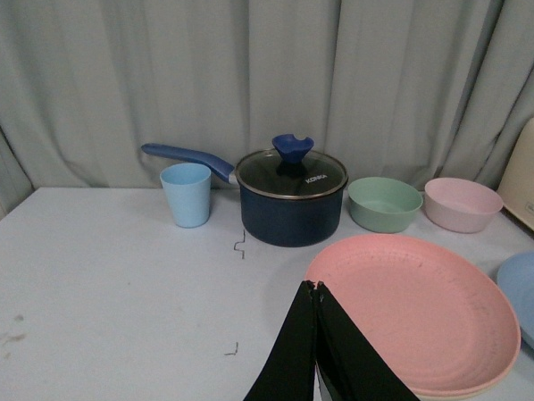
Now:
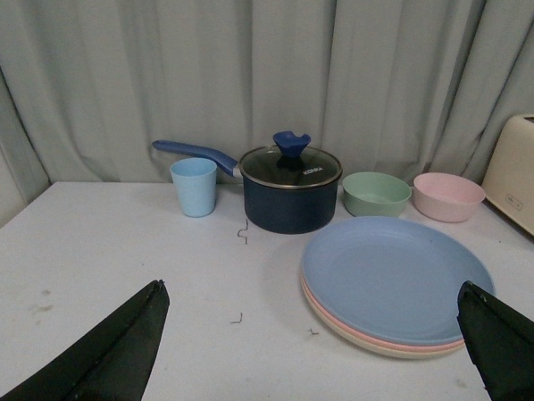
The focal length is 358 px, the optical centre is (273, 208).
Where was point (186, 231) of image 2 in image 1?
[177, 244]
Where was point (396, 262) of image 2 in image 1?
[408, 281]
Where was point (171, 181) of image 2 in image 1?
[162, 188]
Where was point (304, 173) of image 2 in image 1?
[306, 181]
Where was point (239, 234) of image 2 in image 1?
[236, 247]
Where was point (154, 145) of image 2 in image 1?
[143, 149]
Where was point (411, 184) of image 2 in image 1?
[421, 189]
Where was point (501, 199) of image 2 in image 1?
[520, 208]
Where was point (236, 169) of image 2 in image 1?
[232, 175]
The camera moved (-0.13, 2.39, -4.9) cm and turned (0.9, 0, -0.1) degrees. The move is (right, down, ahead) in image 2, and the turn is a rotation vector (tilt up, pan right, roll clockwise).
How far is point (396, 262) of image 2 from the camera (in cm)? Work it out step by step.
Match in image 1: (408, 281)
Lens distortion: small
Without the rotation = (408, 281) rotated by (-0.9, 0, 0.1) degrees = (408, 287)
Parallax in y = 287 - 262 = 25 px
Pixels from centre = 287 - 208 = 79 px
Depth = (focal length * move down - pixels from centre * move ahead) / parallax = (358 * 2.39 - 79 * (-4.9)) / 25 = (855.62 - (-387.1)) / 25 = 1242.72 / 25 = 49.7 cm
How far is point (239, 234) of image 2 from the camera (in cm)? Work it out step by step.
Match in image 1: (236, 247)
Lens distortion: small
Without the rotation = (236, 247) rotated by (-0.9, 0, 0.1) degrees = (236, 253)
Parallax in y = 253 - 234 = 19 px
Pixels from centre = 253 - 208 = 45 px
Depth = (focal length * move down - pixels from centre * move ahead) / parallax = (358 * 2.39 - 45 * (-4.9)) / 19 = (855.62 - (-220.5)) / 19 = 1076.12 / 19 = 56.6 cm
